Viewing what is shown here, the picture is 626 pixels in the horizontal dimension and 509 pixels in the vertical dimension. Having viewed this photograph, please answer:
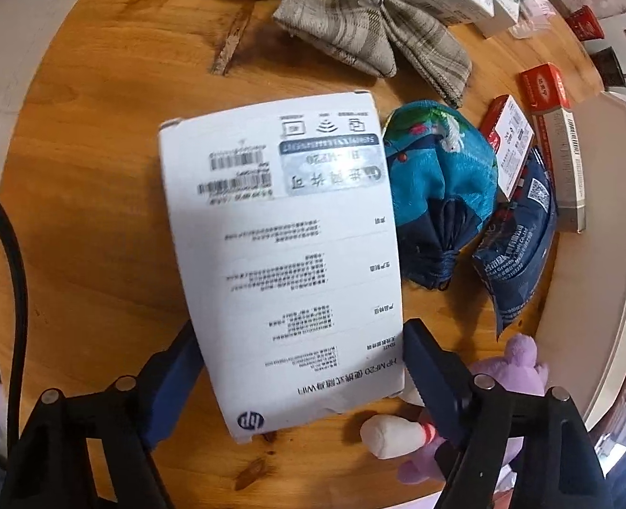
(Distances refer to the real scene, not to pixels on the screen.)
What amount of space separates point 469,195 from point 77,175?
16.9 centimetres

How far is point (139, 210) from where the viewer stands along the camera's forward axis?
4.11 inches

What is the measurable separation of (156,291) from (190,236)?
50 mm

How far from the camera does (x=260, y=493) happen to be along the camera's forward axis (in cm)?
13.8

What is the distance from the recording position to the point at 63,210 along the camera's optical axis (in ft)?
0.30

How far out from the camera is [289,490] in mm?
143

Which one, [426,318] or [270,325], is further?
[426,318]

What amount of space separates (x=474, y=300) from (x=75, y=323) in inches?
8.55

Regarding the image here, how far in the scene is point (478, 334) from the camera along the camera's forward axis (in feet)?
0.55

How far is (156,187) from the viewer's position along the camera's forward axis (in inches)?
4.15

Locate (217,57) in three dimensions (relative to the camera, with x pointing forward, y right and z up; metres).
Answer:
(0.104, -0.042, 0.087)

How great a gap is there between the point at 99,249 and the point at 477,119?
215mm

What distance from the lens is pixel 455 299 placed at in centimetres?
15.5

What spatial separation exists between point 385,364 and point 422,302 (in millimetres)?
57

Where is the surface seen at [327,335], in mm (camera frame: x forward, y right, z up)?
(95, 5, -27)

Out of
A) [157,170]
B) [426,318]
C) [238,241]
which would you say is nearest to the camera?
[238,241]

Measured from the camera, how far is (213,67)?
105 millimetres

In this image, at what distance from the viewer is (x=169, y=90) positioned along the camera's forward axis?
101 millimetres

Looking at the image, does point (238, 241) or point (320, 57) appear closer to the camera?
point (238, 241)

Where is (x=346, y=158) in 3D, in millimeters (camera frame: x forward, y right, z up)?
(85, 10, 29)

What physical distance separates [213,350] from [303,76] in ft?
0.39

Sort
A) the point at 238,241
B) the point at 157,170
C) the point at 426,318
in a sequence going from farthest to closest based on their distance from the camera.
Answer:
the point at 426,318 → the point at 157,170 → the point at 238,241

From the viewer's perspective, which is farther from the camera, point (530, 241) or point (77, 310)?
point (530, 241)
